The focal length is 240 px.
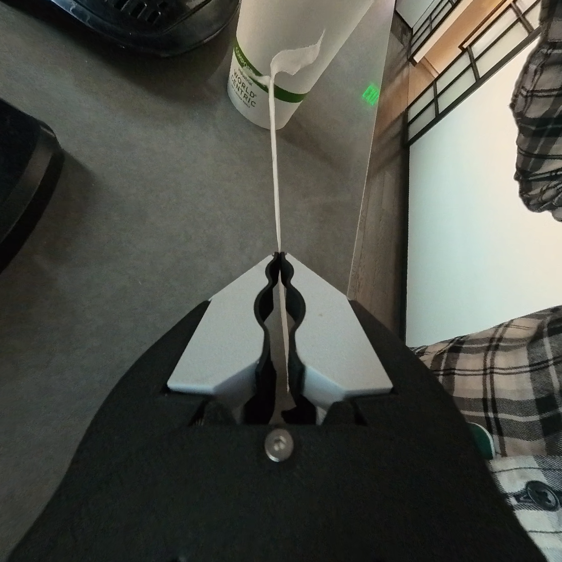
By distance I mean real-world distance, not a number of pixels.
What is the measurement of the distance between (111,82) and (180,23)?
7.8cm

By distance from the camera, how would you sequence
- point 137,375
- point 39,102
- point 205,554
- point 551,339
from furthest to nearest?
point 551,339, point 39,102, point 137,375, point 205,554

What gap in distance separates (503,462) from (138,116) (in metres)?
0.344

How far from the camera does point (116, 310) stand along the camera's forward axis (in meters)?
0.121

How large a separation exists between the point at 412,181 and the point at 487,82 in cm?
102.6

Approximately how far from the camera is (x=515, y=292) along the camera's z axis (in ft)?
4.391

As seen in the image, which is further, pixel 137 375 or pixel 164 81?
pixel 164 81

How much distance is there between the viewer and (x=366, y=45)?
41.8cm

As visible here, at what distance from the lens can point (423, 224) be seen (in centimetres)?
216.5

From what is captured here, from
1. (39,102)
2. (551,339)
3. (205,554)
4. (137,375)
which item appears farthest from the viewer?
(551,339)

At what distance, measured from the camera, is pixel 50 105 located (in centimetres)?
13.8

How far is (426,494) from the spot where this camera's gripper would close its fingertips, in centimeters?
12.4

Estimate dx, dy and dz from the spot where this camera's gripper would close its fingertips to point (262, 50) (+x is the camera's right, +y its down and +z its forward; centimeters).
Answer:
(-1.3, -14.8, 1.5)

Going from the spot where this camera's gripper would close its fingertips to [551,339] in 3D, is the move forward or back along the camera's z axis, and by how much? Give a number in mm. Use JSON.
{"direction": "forward", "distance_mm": 37}

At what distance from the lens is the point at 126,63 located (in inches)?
6.72

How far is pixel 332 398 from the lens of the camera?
0.065 metres

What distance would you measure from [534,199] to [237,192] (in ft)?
1.178

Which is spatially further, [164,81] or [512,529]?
[164,81]

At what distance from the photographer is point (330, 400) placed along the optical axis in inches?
2.61

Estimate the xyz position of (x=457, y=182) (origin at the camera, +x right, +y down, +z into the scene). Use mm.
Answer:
(1531, -856, 2050)

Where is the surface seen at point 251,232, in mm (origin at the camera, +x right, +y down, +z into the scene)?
(-22, -36, 176)

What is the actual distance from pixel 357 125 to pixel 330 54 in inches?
6.18

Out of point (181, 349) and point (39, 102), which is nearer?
point (181, 349)

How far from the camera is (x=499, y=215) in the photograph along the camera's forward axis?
1.601m

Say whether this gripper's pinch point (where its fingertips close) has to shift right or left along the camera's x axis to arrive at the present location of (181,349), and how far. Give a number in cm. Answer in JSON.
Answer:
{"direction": "left", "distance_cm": 3.2}

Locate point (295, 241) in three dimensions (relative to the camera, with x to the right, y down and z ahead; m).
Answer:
(0.012, -0.033, 0.194)

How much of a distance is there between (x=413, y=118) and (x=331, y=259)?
3996 millimetres
